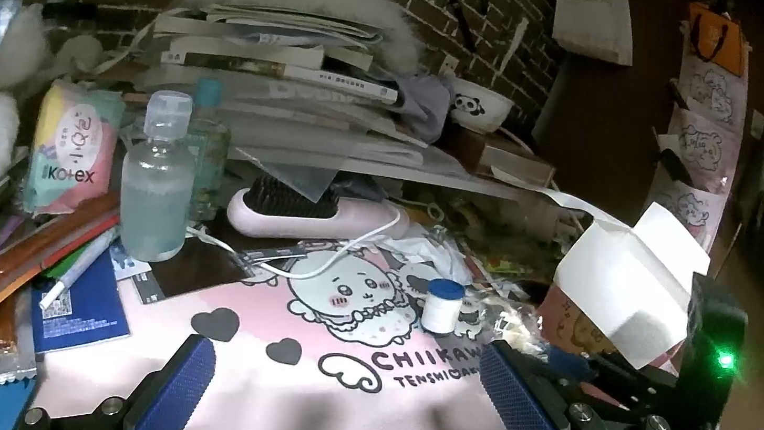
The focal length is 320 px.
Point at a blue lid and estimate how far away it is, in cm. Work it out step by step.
Position in the image: (446, 288)
Edges: (427, 284), (464, 293)
Span in pixels = sqrt((464 - 427)**2 + (293 - 284)**2) = 38 px
Real span ~ 3.0 cm
Depth = focal length * real span / span in pixels = 320 * 3.0 / 38 = 25.3 cm
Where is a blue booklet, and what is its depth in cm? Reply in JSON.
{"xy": [79, 305], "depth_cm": 13.4}
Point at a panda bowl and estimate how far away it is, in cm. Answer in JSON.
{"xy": [481, 108], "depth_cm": 37.2}
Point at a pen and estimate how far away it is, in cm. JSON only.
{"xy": [81, 265], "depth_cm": 14.8}
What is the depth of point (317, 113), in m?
0.30
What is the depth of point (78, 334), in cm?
12.2
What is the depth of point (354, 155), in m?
0.30
